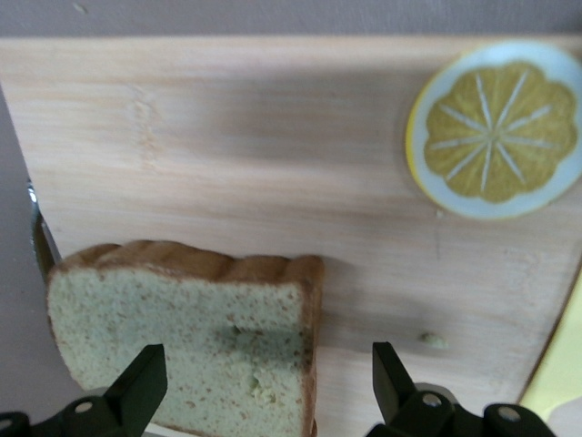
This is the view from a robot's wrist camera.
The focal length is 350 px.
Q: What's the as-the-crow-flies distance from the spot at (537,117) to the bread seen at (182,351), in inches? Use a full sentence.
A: The bread seen at (182,351) lies at a distance from the spot at (537,117) of about 7.0 in.
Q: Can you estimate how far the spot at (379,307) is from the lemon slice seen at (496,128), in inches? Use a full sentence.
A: The vector from the lemon slice seen at (496,128) to the spot at (379,307) has a length of 3.4 in.
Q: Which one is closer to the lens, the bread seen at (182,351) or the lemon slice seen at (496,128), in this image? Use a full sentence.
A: Between the bread seen at (182,351) and the lemon slice seen at (496,128), the one more in the foreground is the lemon slice.
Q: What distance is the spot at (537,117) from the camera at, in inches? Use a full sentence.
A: The picture puts the spot at (537,117) at a depth of 4.4 in.
